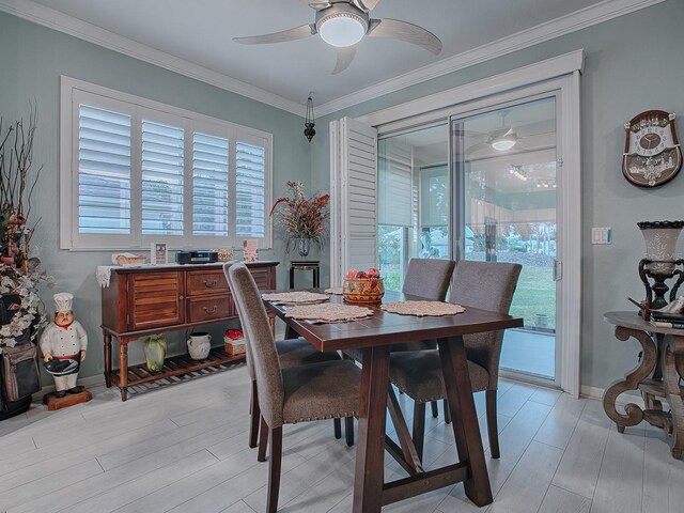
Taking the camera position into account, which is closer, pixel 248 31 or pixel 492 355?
pixel 492 355

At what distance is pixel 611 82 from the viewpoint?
257cm

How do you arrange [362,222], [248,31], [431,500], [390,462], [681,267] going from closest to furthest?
[431,500]
[390,462]
[681,267]
[248,31]
[362,222]

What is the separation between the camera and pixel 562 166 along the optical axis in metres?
2.75

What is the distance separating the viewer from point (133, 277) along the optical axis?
266 cm

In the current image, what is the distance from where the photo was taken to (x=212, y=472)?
1796 millimetres

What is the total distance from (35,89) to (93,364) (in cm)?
212

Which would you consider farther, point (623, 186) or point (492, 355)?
point (623, 186)

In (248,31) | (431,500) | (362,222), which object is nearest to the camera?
(431,500)

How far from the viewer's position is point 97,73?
2.89 m

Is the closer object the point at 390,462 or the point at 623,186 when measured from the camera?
the point at 390,462

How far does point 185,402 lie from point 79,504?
1.06m

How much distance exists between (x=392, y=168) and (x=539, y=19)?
1.85 meters

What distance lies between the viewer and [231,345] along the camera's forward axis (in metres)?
3.40

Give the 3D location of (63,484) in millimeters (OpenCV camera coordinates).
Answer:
(-1312, 1076, 1707)

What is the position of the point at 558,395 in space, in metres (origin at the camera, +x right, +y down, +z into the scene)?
(1.62, 1.04, 2.71)

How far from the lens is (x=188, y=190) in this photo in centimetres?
343

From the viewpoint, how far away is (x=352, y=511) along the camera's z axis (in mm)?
1499

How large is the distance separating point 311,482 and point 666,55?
3.38 m

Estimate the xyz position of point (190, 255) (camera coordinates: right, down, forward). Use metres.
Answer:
(-1.28, 0.00, 3.07)

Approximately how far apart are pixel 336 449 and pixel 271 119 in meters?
3.50

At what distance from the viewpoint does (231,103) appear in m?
3.78

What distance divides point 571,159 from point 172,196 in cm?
333
